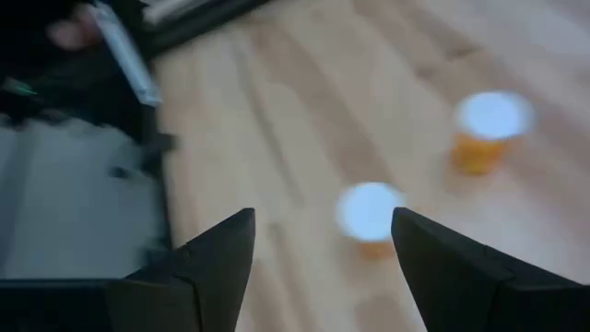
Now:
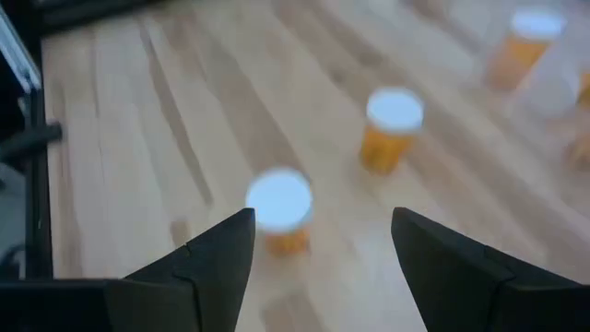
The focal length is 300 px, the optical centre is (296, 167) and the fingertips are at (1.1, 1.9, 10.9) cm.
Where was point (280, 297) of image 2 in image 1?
[370, 297]
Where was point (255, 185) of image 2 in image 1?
[345, 193]
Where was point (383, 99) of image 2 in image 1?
[474, 104]
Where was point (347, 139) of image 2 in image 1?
[435, 142]
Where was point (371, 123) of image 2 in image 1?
[463, 130]
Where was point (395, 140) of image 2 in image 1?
[492, 145]
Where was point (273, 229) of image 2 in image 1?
[366, 238]
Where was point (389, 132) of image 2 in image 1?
[484, 139]
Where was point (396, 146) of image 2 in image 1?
[494, 150]
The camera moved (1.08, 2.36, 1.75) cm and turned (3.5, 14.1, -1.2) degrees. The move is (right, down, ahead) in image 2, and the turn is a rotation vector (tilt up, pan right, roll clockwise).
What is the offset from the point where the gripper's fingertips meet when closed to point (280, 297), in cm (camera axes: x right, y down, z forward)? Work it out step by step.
Same point in image 1: (370, 297)
Lens distortion: small
Corrected for the turn = (370, 297) rotated by (-3.5, -14.1, 1.2) degrees = (293, 316)
Shift in y = 316 - 297 = 19 px
Pixels from centre = 316 - 167 = 149 px
Depth = (focal length * move down - pixels from centre * move ahead) / shift = (300 * 2.36 - 149 * 1.75) / 19 = (708 - 260.75) / 19 = 447.25 / 19 = 23.5 cm
Right of the camera = (x - centre x) * depth / focal length = (280 - 296) * 23.5 / 300 = -1.3 cm
Down from the camera = (y - centre y) * depth / focal length = (297 - 167) * 23.5 / 300 = 10.2 cm
From the fingertips = (right, down, depth) - fingertips = (-1.3, 10.2, 23.5) - (1.1, 1.9, 10.9) = (-2.4, 8.3, 12.6) cm
Is that point where the fingertips would close? no
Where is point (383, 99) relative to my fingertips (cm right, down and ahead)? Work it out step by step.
Same point in image 1: (474, 104)
Lens distortion: small
Corrected for the turn = (474, 104) rotated by (-3.5, -14.1, 1.2) degrees = (385, 131)
Shift in y = 131 - 99 = 32 px
Pixels from centre = 131 - 167 = -36 px
Depth = (focal length * move down - pixels from centre * move ahead) / shift = (300 * 2.36 - (-36) * 1.75) / 32 = (708 - (-63)) / 32 = 771 / 32 = 24.1 cm
Right of the camera = (x - centre x) * depth / focal length = (383 - 296) * 24.1 / 300 = 7.0 cm
Down from the camera = (y - centre y) * depth / focal length = (99 - 167) * 24.1 / 300 = -5.5 cm
From the fingertips = (right, down, depth) - fingertips = (7.0, -5.5, 24.1) - (1.1, 1.9, 10.9) = (5.9, -7.4, 13.2) cm
Is that point where the fingertips would close? no
